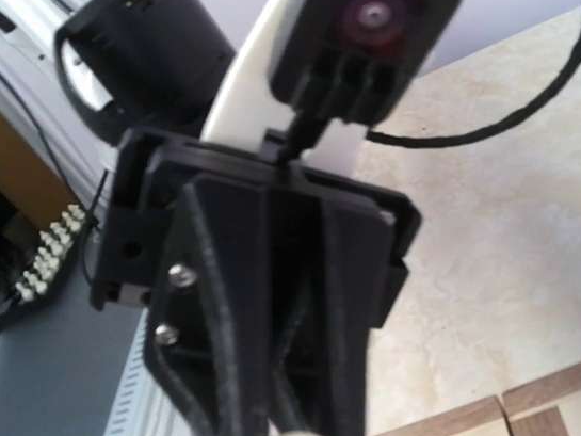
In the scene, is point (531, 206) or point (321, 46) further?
point (531, 206)

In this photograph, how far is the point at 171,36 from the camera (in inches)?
8.09

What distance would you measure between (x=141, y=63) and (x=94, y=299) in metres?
0.094

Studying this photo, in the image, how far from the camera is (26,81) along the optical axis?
778mm

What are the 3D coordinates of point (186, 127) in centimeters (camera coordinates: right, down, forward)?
(-4.3, -3.7, 22.0)

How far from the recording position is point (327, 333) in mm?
125

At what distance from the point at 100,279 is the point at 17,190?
78.79 inches

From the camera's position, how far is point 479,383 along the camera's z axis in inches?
13.07

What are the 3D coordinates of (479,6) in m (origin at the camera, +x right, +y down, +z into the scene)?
(0.239, -0.268, 0.646)

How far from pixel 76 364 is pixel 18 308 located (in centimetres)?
25.8

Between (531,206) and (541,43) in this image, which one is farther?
(541,43)

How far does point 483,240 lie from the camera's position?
421mm

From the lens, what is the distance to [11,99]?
31.50 inches

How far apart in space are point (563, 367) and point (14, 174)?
6.484 ft

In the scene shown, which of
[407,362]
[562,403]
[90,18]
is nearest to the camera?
[90,18]

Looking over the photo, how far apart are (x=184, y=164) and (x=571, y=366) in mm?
249

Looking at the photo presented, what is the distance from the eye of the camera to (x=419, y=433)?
0.302 m

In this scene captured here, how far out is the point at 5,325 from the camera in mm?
816

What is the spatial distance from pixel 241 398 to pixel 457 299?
0.321 m

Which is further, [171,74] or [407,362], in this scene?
[407,362]

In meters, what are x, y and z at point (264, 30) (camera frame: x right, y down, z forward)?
(-0.007, -0.052, 0.147)

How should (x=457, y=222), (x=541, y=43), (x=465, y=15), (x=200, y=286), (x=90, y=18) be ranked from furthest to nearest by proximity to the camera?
1. (x=465, y=15)
2. (x=541, y=43)
3. (x=457, y=222)
4. (x=90, y=18)
5. (x=200, y=286)

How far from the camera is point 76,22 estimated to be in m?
0.196
